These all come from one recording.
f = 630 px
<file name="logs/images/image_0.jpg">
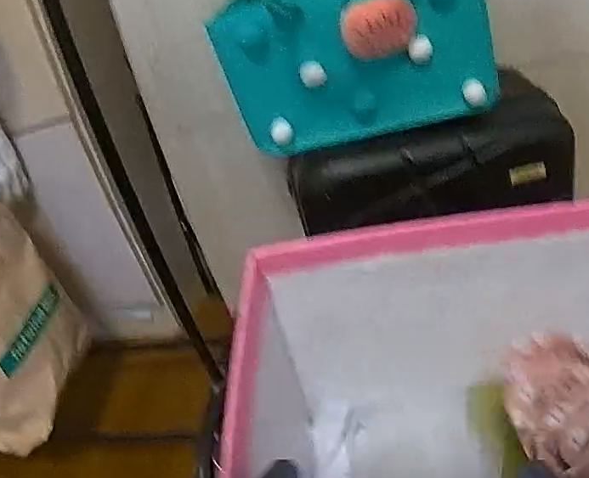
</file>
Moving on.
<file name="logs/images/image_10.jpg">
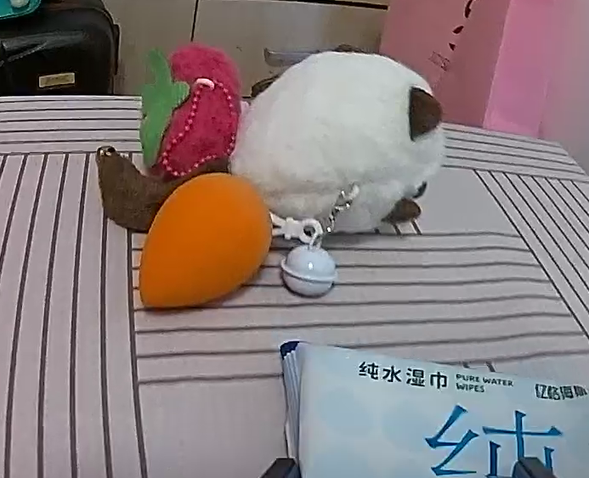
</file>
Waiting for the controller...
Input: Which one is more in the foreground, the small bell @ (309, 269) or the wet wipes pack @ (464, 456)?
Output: The wet wipes pack.
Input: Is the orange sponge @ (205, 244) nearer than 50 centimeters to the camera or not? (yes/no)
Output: Yes.
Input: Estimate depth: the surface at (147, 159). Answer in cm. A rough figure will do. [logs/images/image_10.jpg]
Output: 25 centimeters.
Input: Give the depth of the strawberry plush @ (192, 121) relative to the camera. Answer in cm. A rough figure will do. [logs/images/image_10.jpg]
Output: 25 centimeters.
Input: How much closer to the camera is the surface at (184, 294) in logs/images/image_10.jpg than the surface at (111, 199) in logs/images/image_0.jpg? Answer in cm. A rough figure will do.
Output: 96 centimeters.
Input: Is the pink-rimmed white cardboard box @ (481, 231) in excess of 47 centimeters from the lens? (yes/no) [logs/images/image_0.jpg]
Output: No.
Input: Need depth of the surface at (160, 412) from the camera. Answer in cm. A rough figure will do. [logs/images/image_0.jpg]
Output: 118 centimeters.
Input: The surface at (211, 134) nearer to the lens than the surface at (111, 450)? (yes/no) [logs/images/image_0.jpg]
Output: Yes.
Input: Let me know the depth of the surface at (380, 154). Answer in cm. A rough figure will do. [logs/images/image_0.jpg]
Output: 74 centimeters.
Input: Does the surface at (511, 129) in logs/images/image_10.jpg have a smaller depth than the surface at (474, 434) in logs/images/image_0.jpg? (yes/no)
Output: No.
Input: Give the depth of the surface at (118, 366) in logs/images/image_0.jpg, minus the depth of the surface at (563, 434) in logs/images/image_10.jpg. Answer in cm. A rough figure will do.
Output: 115 centimeters.
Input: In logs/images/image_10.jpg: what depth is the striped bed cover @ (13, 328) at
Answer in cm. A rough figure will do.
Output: 20 centimeters.
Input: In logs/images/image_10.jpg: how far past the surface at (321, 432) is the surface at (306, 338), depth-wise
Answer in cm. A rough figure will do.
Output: 6 centimeters.
